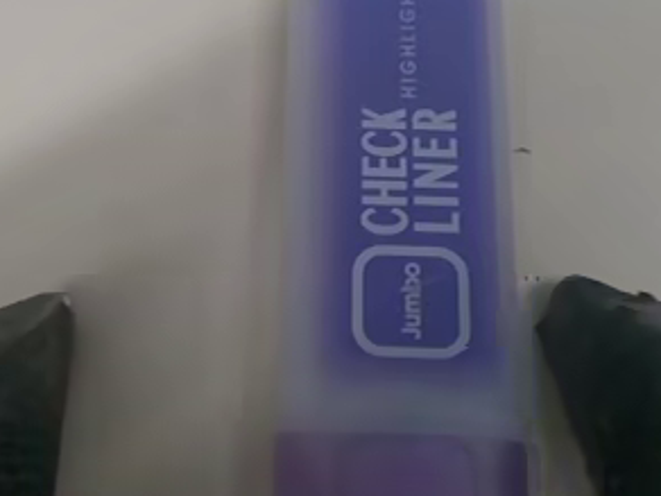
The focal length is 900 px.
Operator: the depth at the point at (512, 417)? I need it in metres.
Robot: 0.09 m
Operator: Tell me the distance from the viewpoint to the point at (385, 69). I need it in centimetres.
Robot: 10 cm
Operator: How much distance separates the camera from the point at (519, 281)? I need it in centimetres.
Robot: 11 cm
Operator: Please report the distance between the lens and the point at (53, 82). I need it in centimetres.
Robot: 11 cm
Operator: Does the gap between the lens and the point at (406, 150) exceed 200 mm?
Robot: nope
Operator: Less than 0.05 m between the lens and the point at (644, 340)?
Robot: nope
